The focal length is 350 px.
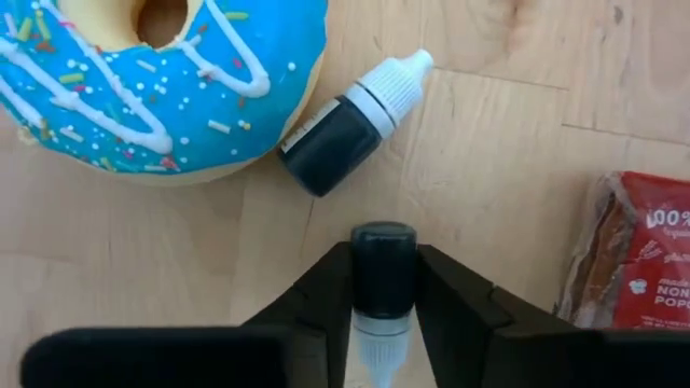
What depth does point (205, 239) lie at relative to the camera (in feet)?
0.35

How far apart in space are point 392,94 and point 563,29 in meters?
0.06

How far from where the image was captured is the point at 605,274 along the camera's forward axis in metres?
0.10

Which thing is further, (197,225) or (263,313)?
(197,225)

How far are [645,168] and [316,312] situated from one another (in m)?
0.11

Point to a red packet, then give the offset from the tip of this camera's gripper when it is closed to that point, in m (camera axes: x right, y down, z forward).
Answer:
(642,264), offset (0.068, 0.000, -0.017)

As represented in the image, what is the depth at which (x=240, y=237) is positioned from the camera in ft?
0.35

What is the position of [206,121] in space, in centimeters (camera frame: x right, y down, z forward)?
(-3.0, -1.6, 7.4)

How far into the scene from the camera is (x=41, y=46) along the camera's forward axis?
0.231 feet

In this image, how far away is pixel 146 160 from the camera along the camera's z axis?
7.6cm

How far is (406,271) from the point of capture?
0.315 ft

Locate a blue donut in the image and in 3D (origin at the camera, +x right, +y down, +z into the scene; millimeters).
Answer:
(141,86), at (-42, -22, 71)

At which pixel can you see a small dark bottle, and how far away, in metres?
[383, 250], 0.093 metres

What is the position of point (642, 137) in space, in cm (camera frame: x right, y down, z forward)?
(9.1, -1.8, 10.7)

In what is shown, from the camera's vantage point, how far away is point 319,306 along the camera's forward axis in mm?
65

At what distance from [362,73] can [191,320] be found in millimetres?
94

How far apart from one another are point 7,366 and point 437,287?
137mm

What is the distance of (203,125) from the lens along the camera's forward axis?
0.07 metres

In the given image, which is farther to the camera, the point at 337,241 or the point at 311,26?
the point at 337,241
